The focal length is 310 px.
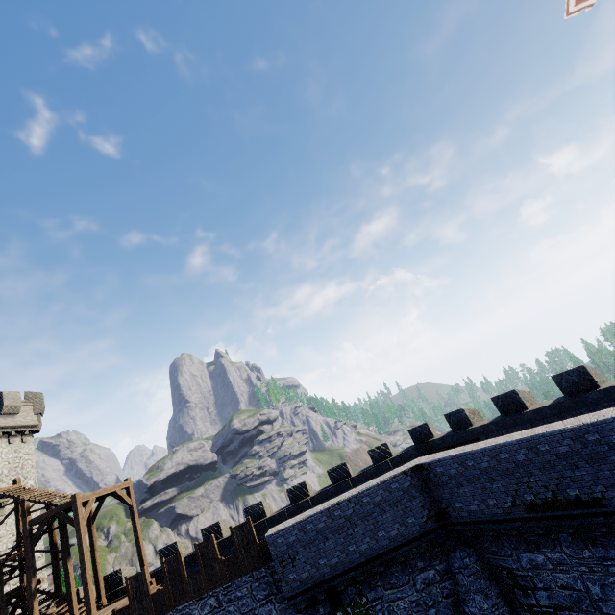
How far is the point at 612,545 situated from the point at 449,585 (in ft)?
22.7

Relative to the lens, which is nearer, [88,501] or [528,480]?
[528,480]

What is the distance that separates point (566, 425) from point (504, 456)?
2511mm

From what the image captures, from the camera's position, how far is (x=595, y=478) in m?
9.91

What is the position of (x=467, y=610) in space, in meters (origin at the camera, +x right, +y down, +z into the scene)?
(6.61, 12.52, 12.70)

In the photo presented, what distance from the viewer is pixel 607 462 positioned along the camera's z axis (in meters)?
9.66

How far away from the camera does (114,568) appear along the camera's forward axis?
67688 millimetres

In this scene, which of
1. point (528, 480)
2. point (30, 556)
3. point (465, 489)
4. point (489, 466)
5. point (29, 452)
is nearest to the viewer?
point (528, 480)

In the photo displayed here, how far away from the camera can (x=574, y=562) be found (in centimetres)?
1094

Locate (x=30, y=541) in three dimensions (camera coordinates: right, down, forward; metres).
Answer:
(-14.51, 12.25, 16.09)

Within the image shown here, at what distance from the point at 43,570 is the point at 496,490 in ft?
101

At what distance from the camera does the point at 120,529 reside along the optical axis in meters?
77.8

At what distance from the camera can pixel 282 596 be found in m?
14.6

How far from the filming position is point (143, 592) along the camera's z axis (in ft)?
50.9

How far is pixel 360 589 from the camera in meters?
14.1

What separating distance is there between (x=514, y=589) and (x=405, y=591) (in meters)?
4.41

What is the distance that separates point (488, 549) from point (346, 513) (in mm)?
6096

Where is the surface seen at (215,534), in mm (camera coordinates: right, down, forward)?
(-5726, 14181, 19188)

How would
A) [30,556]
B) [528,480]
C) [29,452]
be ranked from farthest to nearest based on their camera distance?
[29,452], [30,556], [528,480]

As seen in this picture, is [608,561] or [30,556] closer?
[608,561]

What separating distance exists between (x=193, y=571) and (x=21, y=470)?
54.4 feet

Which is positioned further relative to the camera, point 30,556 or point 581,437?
point 30,556

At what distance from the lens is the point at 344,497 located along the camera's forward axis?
15047mm
